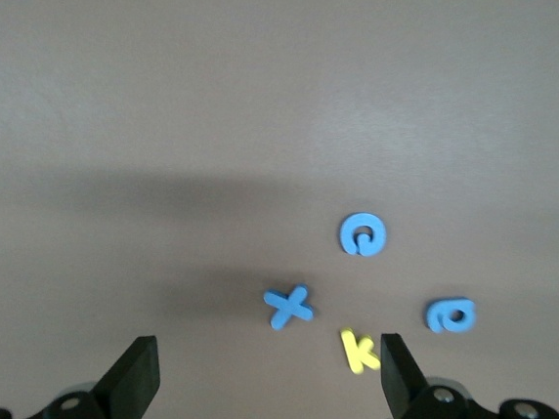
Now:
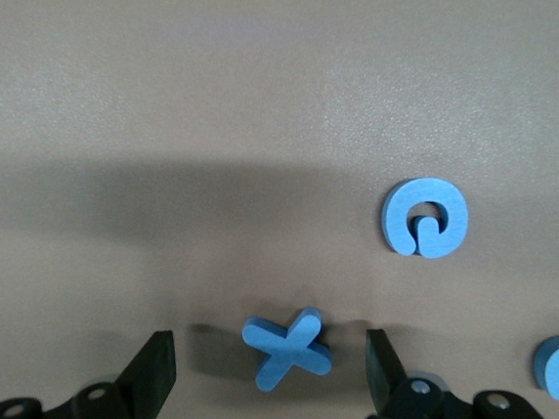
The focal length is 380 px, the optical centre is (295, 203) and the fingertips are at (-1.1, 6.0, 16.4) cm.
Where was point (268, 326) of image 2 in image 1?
[277, 293]
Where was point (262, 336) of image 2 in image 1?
[274, 298]
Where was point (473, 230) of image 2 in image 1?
[389, 240]
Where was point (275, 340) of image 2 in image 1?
[281, 301]
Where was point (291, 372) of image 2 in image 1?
[291, 319]
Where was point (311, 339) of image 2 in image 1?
[301, 300]
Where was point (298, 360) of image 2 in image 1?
[294, 312]
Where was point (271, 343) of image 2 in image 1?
[279, 302]
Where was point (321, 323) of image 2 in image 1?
[307, 291]
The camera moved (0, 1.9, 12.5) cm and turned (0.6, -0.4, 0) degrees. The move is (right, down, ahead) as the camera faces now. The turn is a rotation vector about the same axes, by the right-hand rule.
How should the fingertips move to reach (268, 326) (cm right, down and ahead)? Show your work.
In image 1: (277, 293)
Lens distortion: small
Corrected for the turn = (277, 293) rotated by (-0.6, 0.4, 0) degrees = (280, 297)
Shift in y = 297 - 326 = -29 px
Pixels from centre = 297 - 203 = 94 px
Depth = (focal length · move down - pixels from centre · move ahead) / shift = (380 · 1.9 - 94 · 12.5) / (-29) = (722 - 1175) / (-29) = -453 / (-29) = 15.6 cm
Right of the camera = (x - centre x) · depth / focal length = (268 - 295) · 15.6 / 380 = -1.1 cm
Down from the camera = (y - centre y) · depth / focal length = (326 - 203) · 15.6 / 380 = 5.0 cm
Offset = (right, down, depth) - fingertips = (-1.1, 5.0, 15.6) - (-1.1, 6.0, 16.4) = (0.0, -1.0, -0.8) cm
Between the fingers? yes
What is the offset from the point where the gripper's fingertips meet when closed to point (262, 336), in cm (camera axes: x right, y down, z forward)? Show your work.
In image 1: (274, 298)
Lens distortion: small
Corrected for the turn = (274, 298) rotated by (-0.6, 0.4, 0) degrees = (277, 302)
Shift in y = 302 - 336 = -34 px
Pixels from centre = 302 - 203 = 99 px
Depth = (focal length · move down - pixels from centre · move ahead) / shift = (380 · 1.9 - 99 · 12.5) / (-34) = (722 - 1237.5) / (-34) = -515.5 / (-34) = 15.2 cm
Right of the camera = (x - centre x) · depth / focal length = (262 - 295) · 15.2 / 380 = -1.3 cm
Down from the camera = (y - centre y) · depth / focal length = (336 - 203) · 15.2 / 380 = 5.3 cm
Offset = (right, down, depth) - fingertips = (-1.3, 5.3, 15.2) - (-1.1, 6.0, 16.4) = (-0.2, -0.7, -1.2) cm
Between the fingers? yes
